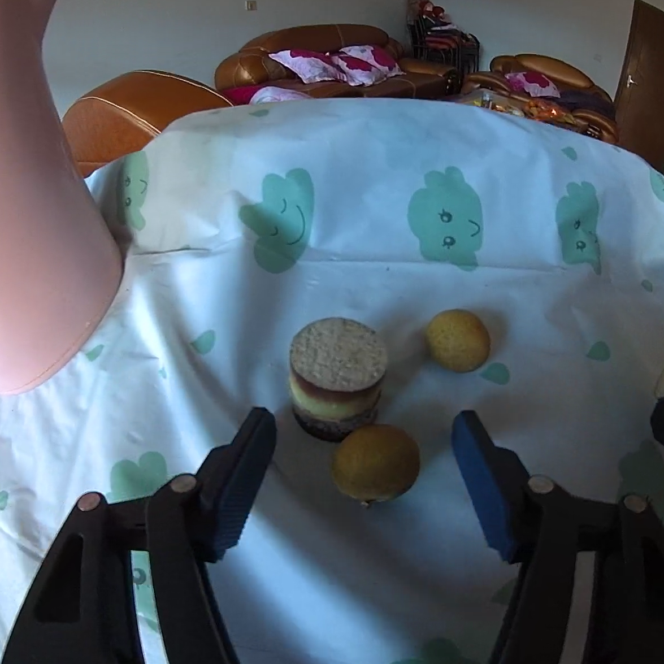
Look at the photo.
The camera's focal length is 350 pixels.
Please work out how wide the small round yellow-brown fruit located at (456, 334) is.
[1] 47 millimeters
[2] 24 millimeters
[2]
How far away does the small round yellow-brown fruit located at (456, 334) sit from the point where this was shot?
[1] 130 millimeters
[2] 285 millimeters
[3] 59 millimeters
[1]
